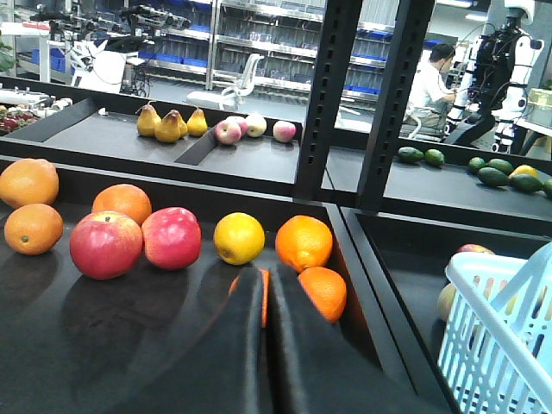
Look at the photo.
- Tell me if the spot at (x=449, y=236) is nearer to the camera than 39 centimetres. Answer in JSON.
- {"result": false}
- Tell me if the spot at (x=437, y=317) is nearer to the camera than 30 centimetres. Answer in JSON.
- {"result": false}
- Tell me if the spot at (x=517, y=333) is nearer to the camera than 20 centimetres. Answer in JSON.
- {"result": false}
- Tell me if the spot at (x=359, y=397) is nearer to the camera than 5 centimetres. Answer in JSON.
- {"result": false}
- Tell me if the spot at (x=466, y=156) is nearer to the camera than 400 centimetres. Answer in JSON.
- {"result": true}
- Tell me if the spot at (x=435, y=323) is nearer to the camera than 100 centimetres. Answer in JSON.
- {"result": true}
